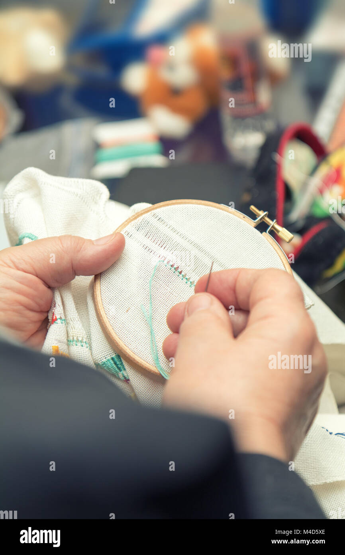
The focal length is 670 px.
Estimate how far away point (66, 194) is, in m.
0.541
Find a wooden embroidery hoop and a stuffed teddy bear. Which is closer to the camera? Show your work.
Wooden embroidery hoop: pixel (235, 213), depth ≈ 51.8 cm
Stuffed teddy bear: pixel (176, 82), depth ≈ 106.1 cm
Compare the depths: 51.8 < 106.1
Closer to the camera: wooden embroidery hoop
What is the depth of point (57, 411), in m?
0.337
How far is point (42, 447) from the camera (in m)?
0.336
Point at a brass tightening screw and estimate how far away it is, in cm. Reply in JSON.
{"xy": [272, 224], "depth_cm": 51.4}
